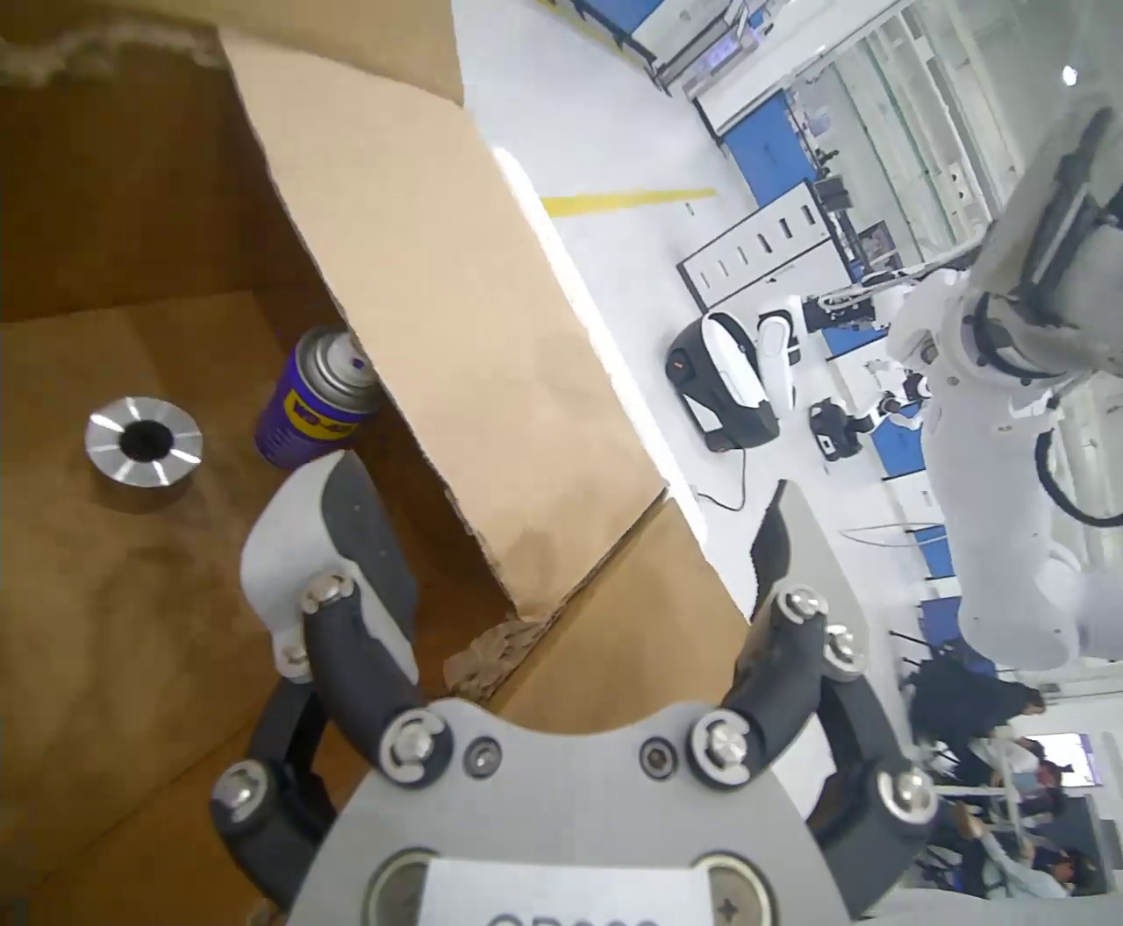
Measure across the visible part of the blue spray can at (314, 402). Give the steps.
True size: about 4.0 cm
Opposite edges: (283, 371), (348, 437)
Apparent size = sqrt((348 - 283)^2 + (437 - 371)^2) = 93 px
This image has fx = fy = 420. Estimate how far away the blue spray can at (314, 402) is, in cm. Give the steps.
Distance = focal length * true size / apparent size = 420 * 4.0 / 93 = 18.1 cm
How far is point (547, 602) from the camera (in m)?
0.163
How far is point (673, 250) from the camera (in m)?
2.674
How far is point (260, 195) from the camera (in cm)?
19.2
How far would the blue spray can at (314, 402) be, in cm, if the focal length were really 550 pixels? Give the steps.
Distance = focal length * true size / apparent size = 550 * 4.0 / 93 = 23.7 cm
